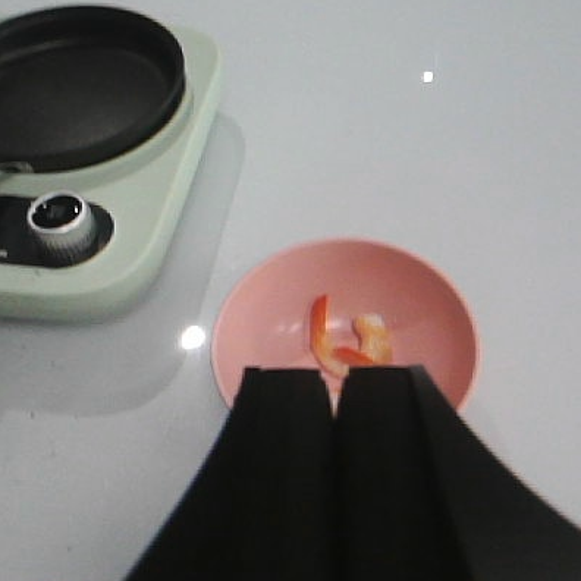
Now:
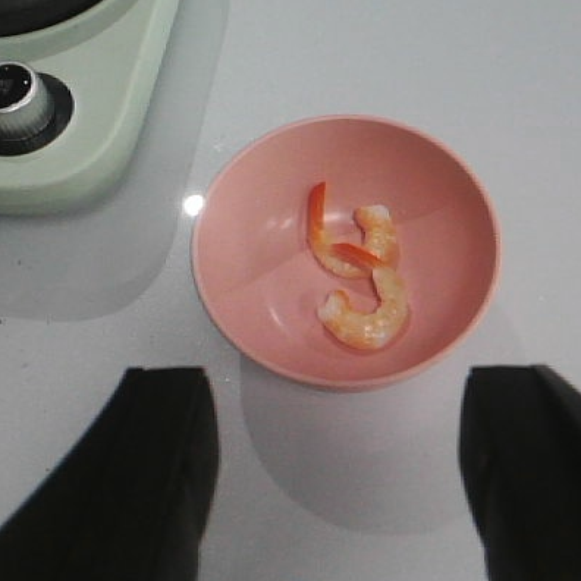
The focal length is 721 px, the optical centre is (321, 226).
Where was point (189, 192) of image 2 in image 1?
[207, 304]
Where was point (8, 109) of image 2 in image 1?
[59, 230]
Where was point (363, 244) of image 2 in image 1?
[360, 348]
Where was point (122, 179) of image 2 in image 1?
[147, 293]
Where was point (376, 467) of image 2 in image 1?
hidden
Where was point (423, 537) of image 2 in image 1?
out of view
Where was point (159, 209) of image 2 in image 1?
[178, 319]
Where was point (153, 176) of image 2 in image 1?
[174, 291]
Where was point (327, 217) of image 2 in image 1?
[329, 325]
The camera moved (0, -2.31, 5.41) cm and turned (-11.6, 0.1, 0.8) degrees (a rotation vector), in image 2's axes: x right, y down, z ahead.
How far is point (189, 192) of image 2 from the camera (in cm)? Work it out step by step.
Same point in image 1: (207, 304)
Lens distortion: small
With the camera's turn undone = (207, 304) rotated by (11.6, -0.1, -0.8) degrees = (206, 159)
Shift in y = 159 − 192 = -33 px
Pixels from centre = 159 − 226 = -67 px
Depth = (focal length × move down − pixels from centre × move ahead) / shift = (721 × (-2.31) − (-67) × 5.41) / (-33) = (-1665.51 − (-362.47)) / (-33) = -1303.04 / (-33) = 39.5 cm
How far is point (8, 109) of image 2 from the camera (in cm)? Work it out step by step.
Same point in image 1: (59, 230)
Lens distortion: small
With the camera's turn undone = (59, 230) rotated by (11.6, -0.1, -0.8) degrees = (52, 86)
Shift in x = 52 − 8 = 44 px
Pixels from centre = 52 − 321 = -269 px
Depth = (focal length × move right − pixels from centre × move ahead) / shift = (721 × 0 − (-269) × 5.41) / 44 = (0 − (-1455.29)) / 44 = 1455.29 / 44 = 33.1 cm
